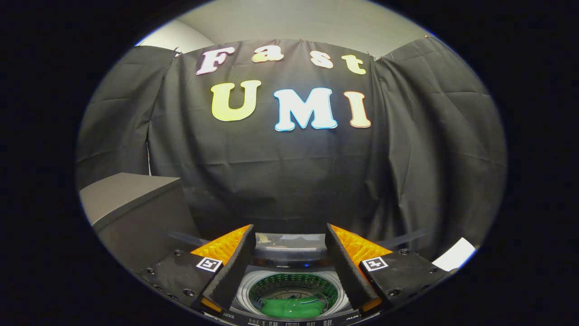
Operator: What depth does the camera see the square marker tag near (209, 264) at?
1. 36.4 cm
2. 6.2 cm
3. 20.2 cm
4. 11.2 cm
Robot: 2
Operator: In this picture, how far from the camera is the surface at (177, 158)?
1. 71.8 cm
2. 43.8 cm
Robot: 1
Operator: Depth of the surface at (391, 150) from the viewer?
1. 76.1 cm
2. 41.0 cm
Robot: 1
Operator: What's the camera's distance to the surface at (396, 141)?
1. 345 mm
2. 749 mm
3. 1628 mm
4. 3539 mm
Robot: 2
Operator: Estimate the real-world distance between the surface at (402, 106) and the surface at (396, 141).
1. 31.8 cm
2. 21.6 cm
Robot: 1
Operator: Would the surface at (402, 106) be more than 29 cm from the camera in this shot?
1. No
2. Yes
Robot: 2
